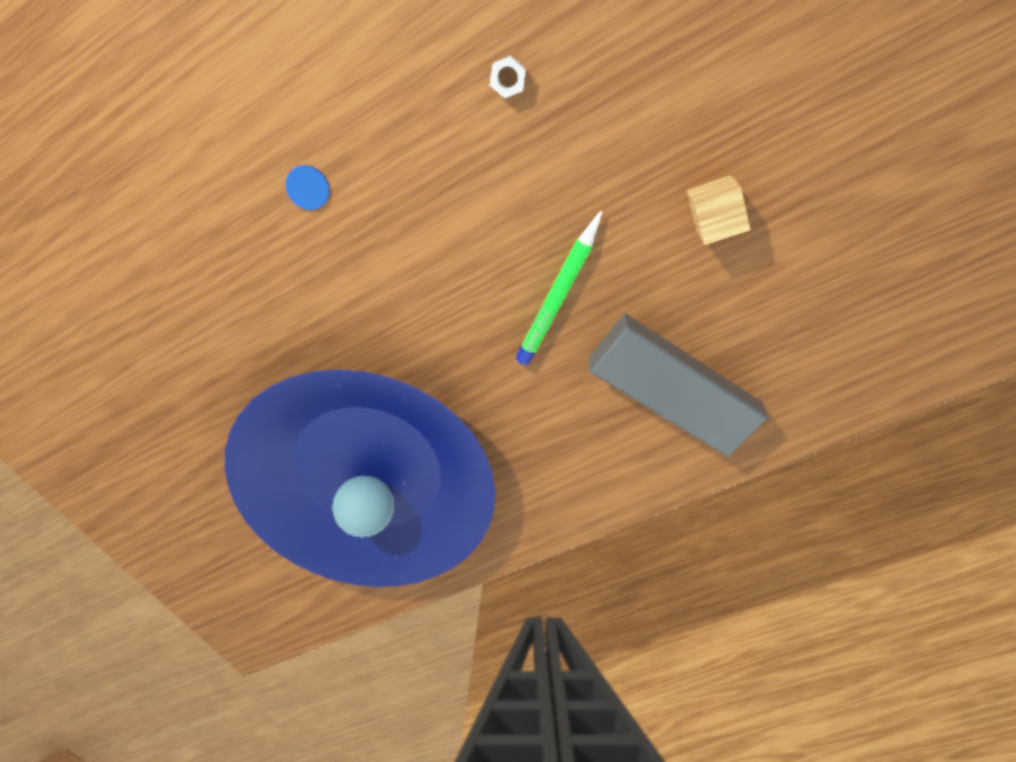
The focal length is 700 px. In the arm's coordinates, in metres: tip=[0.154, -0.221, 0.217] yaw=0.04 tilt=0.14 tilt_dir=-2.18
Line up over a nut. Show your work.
Nut: at (496, 81)
Spot straight below the gripper: (555, 195)
Error right in the image ~ -0.033 m
Error up in the image ~ 0.056 m
Image right, in the arm's axes = (cos(yaw), sin(yaw)) = (cos(0.04), sin(0.04)) = (0.999, 0.040)
Image up, in the arm's axes = (-sin(yaw), cos(yaw)) = (-0.040, 0.999)
Move = error right * image right + error up * image up = -0.033 * (0.999, 0.040) + 0.056 * (-0.040, 0.999) = (-0.035, 0.055) m
New position = tip + move = (0.154, -0.221) + (-0.035, 0.055) = (0.119, -0.166) m
Distance to move = sqrt((-0.035)**2 + 0.055**2) = 0.065 m
Lined up already (within 0.02 m)? 0.065 >= 0.02, so no
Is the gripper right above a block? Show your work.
Block: at (677, 386)
Spot straight below the gripper: (555, 195)
Error right in the image ~ 0.076 m
Error up in the image ~ -0.102 m
Image right, in the arm's axes = (cos(yaw), sin(yaw)) = (cos(0.04), sin(0.04)) = (0.999, 0.040)
Image up, in the arm's axes = (-sin(yaw), cos(yaw)) = (-0.040, 0.999)
Move = error right * image right + error up * image up = 0.076 * (0.999, 0.040) + (-0.102) * (-0.040, 0.999) = (0.080, -0.099) m
New position = tip + move = (0.154, -0.221) + (0.080, -0.099) = (0.234, -0.320) m
Distance to move = sqrt(0.080**2 + (-0.099)**2) = 0.127 m
Lined up (within 0.02 m)? 0.127 >= 0.02, so no
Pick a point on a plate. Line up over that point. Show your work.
Plate: at (350, 442)
Spot straight below the gripper: (555, 195)
Error right in the image ~ -0.127 m
Error up in the image ~ -0.167 m
Image right, in the arm's axes = (cos(yaw), sin(yaw)) = (cos(0.04), sin(0.04)) = (0.999, 0.040)
Image up, in the arm's axes = (-sin(yaw), cos(yaw)) = (-0.040, 0.999)
Move = error right * image right + error up * image up = -0.127 * (0.999, 0.040) + (-0.167) * (-0.040, 0.999) = (-0.120, -0.172) m
New position = tip + move = (0.154, -0.221) + (-0.120, -0.172) = (0.034, -0.393) m
Distance to move = sqrt((-0.120)**2 + (-0.172)**2) = 0.210 m
Lined up already (within 0.02 m)? 0.210 >= 0.02, so no
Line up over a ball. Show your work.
Ball: at (362, 507)
Spot straight below the gripper: (555, 195)
Error right in the image ~ -0.111 m
Error up in the image ~ -0.192 m
Image right, in the arm's axes = (cos(yaw), sin(yaw)) = (cos(0.04), sin(0.04)) = (0.999, 0.040)
Image up, in the arm's axes = (-sin(yaw), cos(yaw)) = (-0.040, 0.999)
Move = error right * image right + error up * image up = -0.111 * (0.999, 0.040) + (-0.192) * (-0.040, 0.999) = (-0.103, -0.196) m
New position = tip + move = (0.154, -0.221) + (-0.103, -0.196) = (0.051, -0.417) m
Distance to move = sqrt((-0.103)**2 + (-0.196)**2) = 0.221 m
Lined up already (within 0.02 m)? 0.221 >= 0.02, so no
